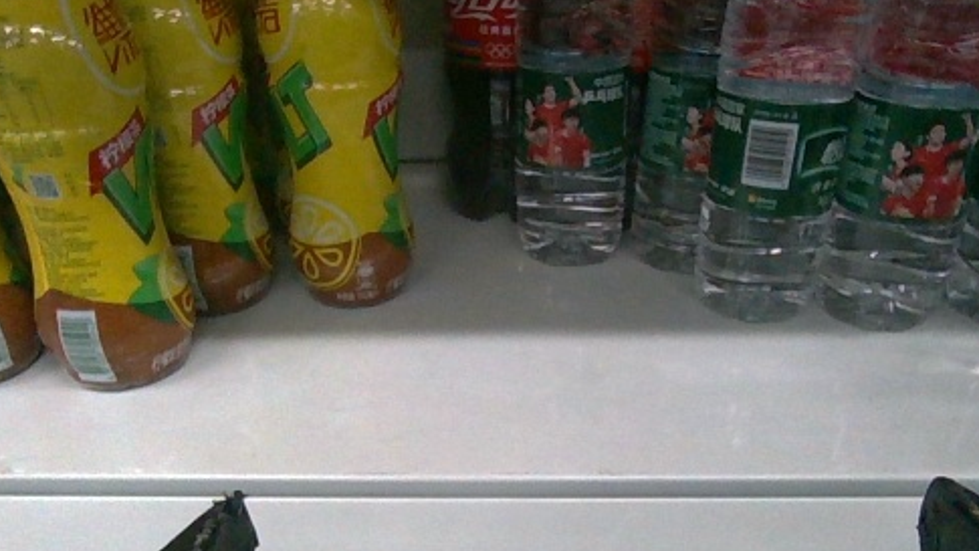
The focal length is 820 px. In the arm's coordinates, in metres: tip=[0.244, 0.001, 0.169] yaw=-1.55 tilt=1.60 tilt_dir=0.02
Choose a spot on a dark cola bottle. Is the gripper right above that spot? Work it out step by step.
Dark cola bottle: at (483, 69)
Spot straight below the gripper: below the picture
Gap right in the picture ≈ -0.023 m
Gap up in the picture ≈ 0.428 m
Picture right, in the arm's axes = (cos(yaw), sin(yaw)) = (cos(-1.55), sin(-1.55)) = (0.021, -1.000)
Picture up, in the arm's axes = (-sin(yaw), cos(yaw)) = (1.000, 0.021)
Move = gap right × picture right + gap up × picture up = -0.023 × (0.021, -1.000) + 0.428 × (1.000, 0.021) = (0.428, 0.032) m
New position = tip + move = (0.244, 0.001) + (0.428, 0.032) = (0.672, 0.033) m
Distance to move = √(0.428² + 0.032²) = 0.429 m
Lined up (within 0.02 m)? 0.429 ≥ 0.02, so no
